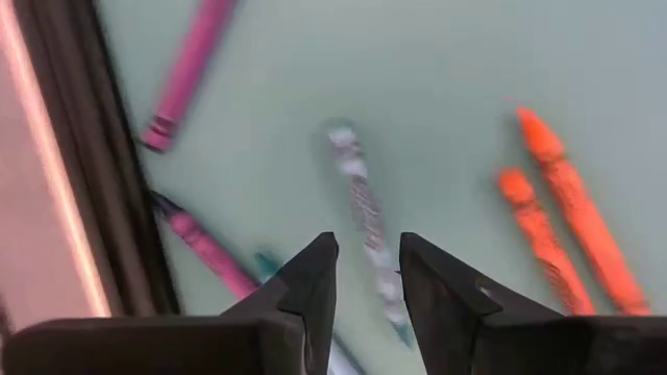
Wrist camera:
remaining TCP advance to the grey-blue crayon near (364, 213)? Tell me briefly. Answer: Roughly 1.4 cm.
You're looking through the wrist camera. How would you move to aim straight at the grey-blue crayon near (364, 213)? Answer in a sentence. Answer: Translate 0.0 cm to the left and 0.7 cm up.
